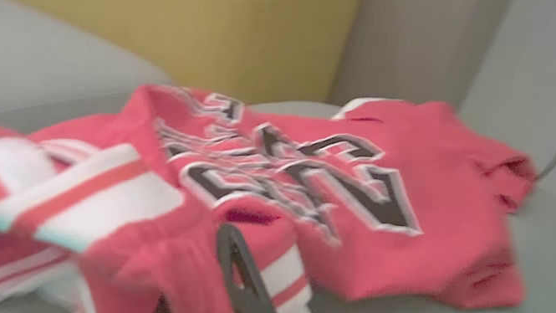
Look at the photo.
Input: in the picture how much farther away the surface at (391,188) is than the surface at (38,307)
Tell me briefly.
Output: by 3.0 inches
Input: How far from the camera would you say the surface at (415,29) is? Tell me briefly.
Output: Roughly 30.8 inches from the viewpoint.
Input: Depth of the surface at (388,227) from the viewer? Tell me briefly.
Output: The surface at (388,227) sits about 8.3 inches away.
